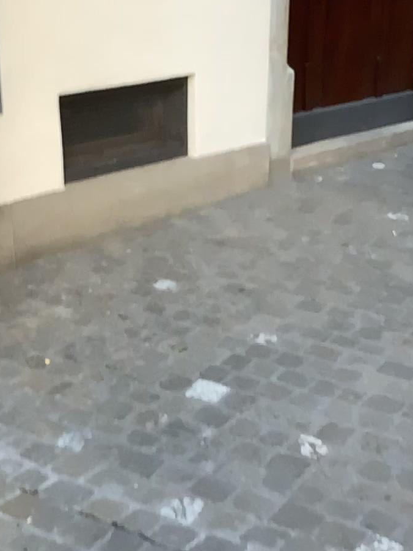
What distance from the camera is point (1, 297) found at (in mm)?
3531

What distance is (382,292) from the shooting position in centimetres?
361

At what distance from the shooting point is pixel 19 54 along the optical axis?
143 inches

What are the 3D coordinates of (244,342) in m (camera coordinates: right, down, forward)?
(0.12, 0.22, 3.19)

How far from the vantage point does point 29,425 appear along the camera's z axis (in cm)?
268

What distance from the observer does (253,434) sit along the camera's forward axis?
265 cm

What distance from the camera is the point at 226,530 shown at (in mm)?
2233

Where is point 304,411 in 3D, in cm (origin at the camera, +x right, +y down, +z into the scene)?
(28, 38, 276)

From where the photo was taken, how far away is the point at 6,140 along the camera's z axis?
12.0ft

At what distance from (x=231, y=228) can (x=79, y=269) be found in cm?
82

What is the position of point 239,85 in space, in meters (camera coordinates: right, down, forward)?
(0.15, -0.88, 4.64)

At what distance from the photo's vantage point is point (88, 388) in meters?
2.89

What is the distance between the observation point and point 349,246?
13.4ft
